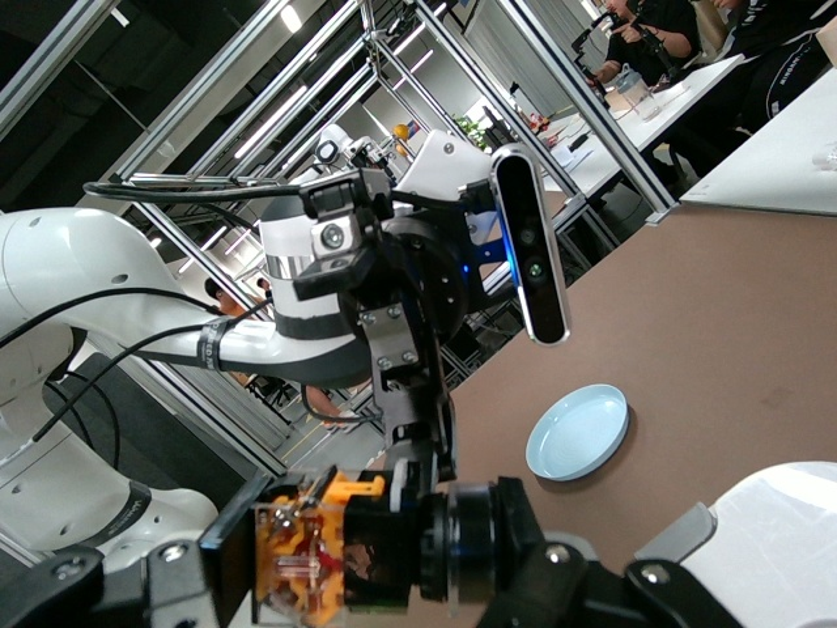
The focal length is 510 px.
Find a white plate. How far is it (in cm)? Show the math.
Pixel: (580, 432)
Edge pixels: (537, 474), (621, 391)
Span in the image = sqrt((621 - 537)^2 + (474 - 391)^2) = 118 px
Physical span: about 18.1 cm
Distance = focal length * physical span / span in the image = 510 * 18.1 / 118 = 78.2 cm
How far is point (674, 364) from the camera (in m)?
0.767
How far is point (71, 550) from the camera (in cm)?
55.1
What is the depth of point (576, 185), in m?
1.894
